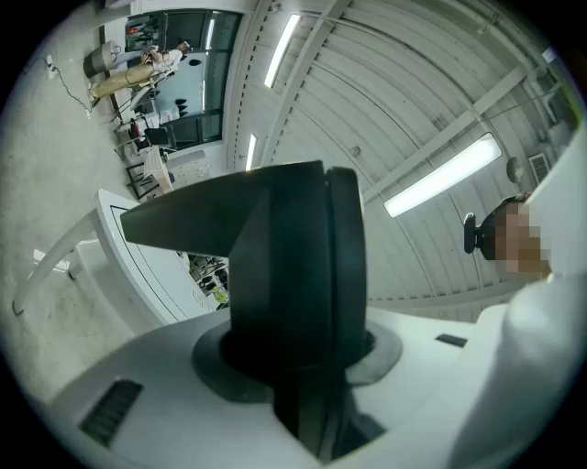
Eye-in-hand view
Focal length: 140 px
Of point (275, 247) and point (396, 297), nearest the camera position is point (275, 247).
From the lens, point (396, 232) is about 169 centimetres away.
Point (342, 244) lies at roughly 7 centimetres from the camera.
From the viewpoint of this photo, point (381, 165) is 144 centimetres away.
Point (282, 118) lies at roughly 205 centimetres from the camera.
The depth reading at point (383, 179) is 138 centimetres.
